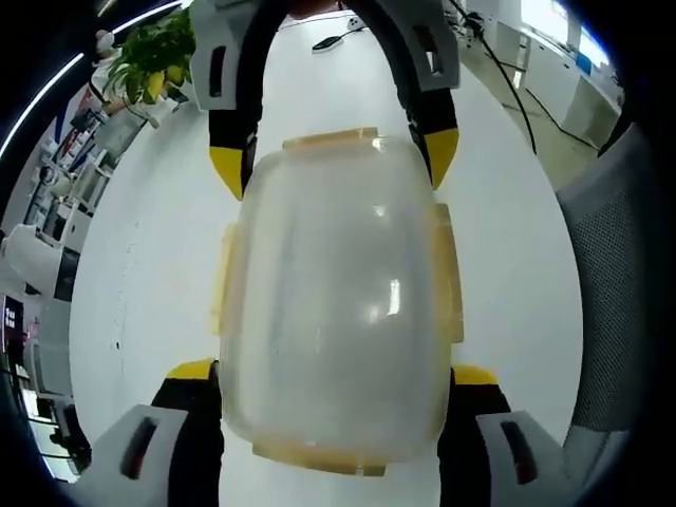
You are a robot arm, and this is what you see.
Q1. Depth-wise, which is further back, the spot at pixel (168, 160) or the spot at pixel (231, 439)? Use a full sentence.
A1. In terms of distance to the camera, between the spot at pixel (168, 160) and the spot at pixel (231, 439) the larger belongs to the spot at pixel (168, 160).

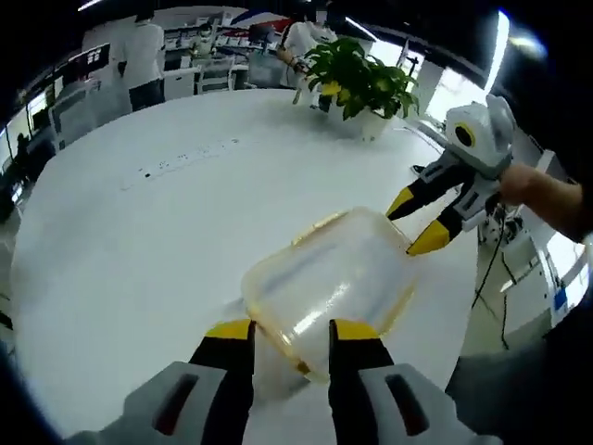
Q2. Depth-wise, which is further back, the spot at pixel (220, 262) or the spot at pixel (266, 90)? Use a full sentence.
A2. In terms of distance to the camera, between the spot at pixel (220, 262) and the spot at pixel (266, 90) the larger belongs to the spot at pixel (266, 90).

